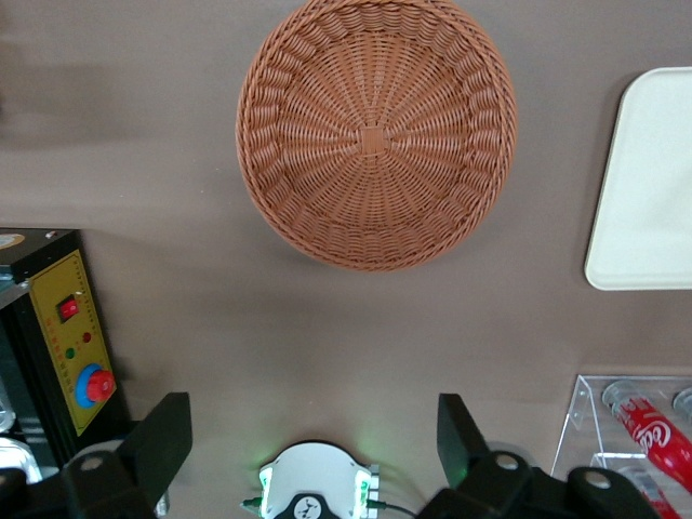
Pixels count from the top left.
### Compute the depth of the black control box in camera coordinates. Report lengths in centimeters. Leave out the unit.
51

